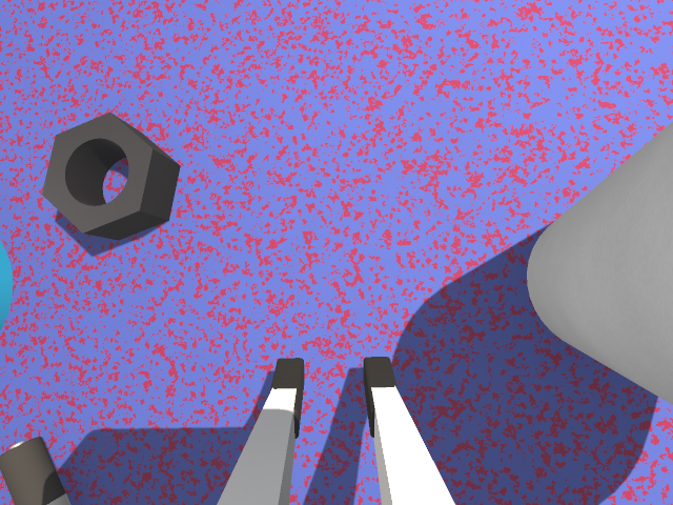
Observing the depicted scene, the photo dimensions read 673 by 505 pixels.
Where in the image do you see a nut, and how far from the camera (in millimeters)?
(89, 168), 165 millimeters

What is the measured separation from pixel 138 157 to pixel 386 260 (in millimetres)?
95

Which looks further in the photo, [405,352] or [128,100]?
[128,100]

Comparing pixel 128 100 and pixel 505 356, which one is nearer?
pixel 505 356

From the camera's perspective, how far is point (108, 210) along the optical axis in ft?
0.494

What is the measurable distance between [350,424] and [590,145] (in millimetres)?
130

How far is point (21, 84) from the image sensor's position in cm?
18.4

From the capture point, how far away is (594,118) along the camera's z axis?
15.3 cm

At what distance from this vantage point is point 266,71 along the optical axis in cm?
17.0

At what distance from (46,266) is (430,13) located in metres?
0.181

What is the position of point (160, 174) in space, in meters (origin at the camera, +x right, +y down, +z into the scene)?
(-0.064, -0.029, 0.158)

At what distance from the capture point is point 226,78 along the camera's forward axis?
172 mm

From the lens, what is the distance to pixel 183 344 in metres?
0.164

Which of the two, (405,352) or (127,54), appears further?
(127,54)

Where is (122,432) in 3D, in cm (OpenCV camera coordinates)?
(-8.1, 6.8, 16.3)

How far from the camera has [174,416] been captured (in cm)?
16.1

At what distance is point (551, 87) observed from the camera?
0.511 feet

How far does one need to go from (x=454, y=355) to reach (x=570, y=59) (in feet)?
0.375
